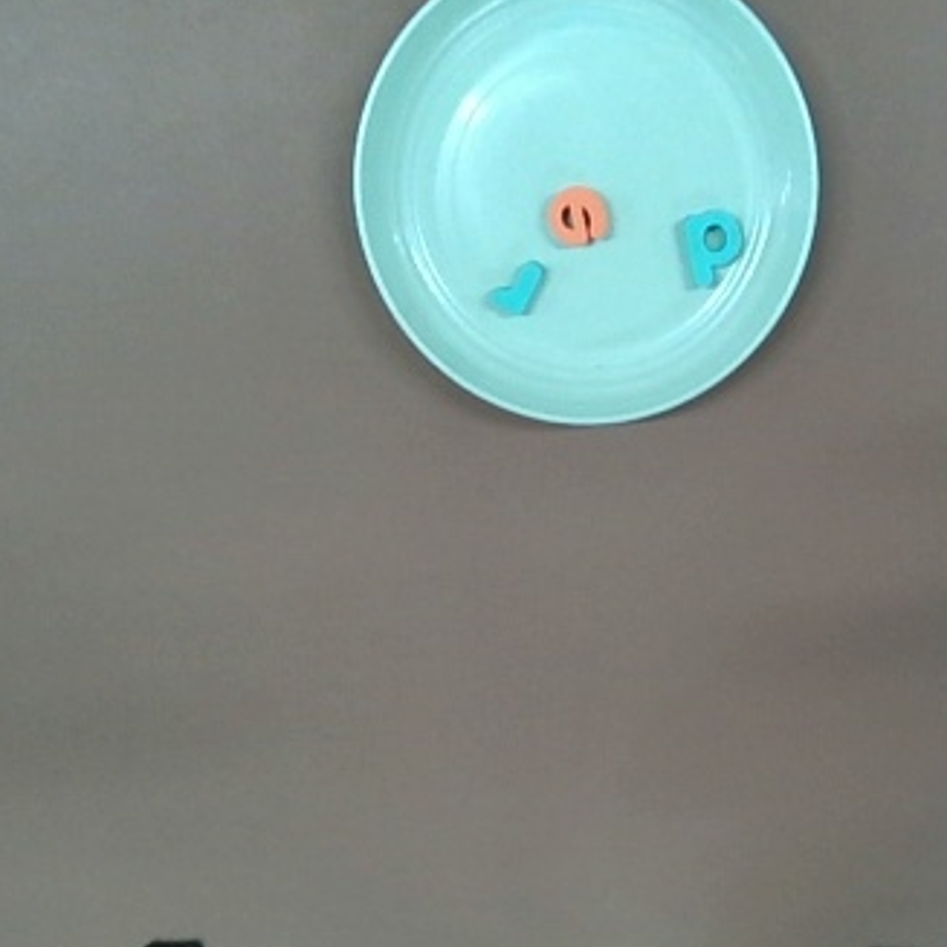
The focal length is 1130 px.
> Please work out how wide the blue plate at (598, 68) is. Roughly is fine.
197 mm
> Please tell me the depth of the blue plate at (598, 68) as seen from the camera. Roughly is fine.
480 mm
